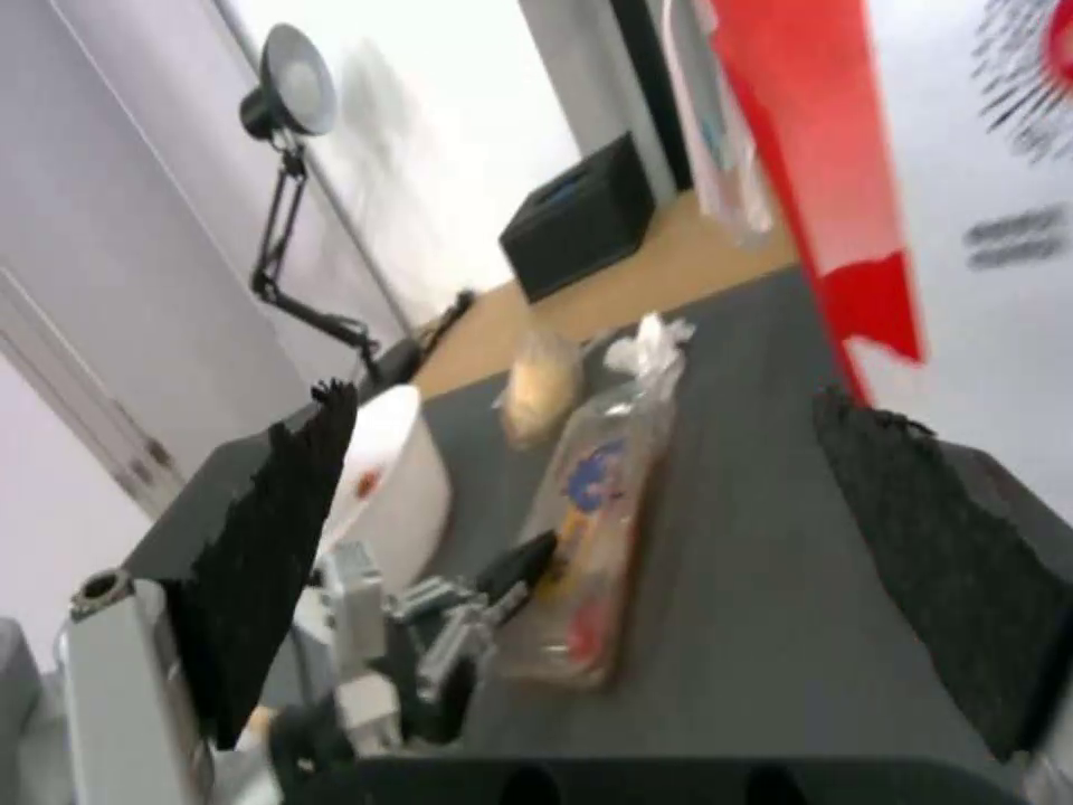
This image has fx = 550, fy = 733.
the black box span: 227mm
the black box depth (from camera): 764mm
